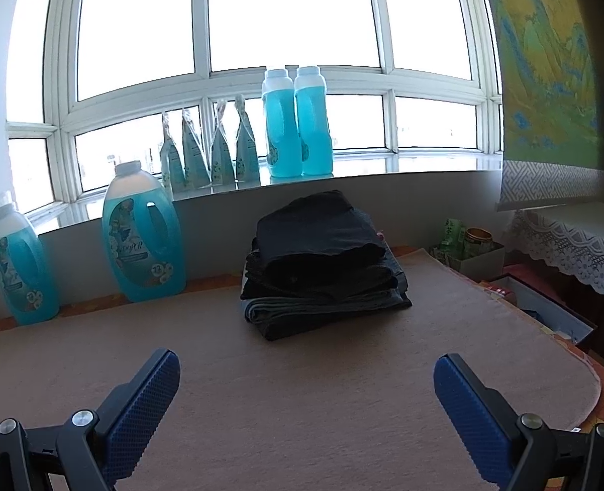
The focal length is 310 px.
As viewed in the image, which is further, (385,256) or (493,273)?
(493,273)

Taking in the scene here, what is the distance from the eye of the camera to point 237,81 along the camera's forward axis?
1172 mm

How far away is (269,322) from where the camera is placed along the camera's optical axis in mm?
412

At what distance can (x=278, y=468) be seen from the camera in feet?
0.716

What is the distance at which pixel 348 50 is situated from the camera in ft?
4.202

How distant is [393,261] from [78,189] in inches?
53.72

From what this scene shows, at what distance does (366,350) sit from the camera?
1.225 ft

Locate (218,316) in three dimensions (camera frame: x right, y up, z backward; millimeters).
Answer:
(-136, -113, -480)

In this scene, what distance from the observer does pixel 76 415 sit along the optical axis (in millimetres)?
60

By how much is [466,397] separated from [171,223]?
56.5cm

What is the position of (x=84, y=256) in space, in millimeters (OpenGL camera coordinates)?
(-477, -15, -556)

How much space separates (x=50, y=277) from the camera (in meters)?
0.517

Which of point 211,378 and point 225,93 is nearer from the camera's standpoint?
point 211,378

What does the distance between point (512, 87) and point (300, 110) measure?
612mm

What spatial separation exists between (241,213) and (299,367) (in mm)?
365

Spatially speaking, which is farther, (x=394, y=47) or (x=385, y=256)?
(x=394, y=47)

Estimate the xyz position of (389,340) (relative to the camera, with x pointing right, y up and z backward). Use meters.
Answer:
(0.116, -0.125, -0.387)

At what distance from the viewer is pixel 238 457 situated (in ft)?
0.757

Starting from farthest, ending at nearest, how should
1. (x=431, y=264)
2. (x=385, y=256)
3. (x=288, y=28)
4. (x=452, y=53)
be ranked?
(x=452, y=53)
(x=288, y=28)
(x=431, y=264)
(x=385, y=256)

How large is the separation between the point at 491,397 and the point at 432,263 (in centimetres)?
59.1

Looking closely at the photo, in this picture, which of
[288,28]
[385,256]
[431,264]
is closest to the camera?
[385,256]

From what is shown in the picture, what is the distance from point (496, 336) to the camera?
1.176 feet

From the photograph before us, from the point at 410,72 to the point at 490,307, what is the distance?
1.359m
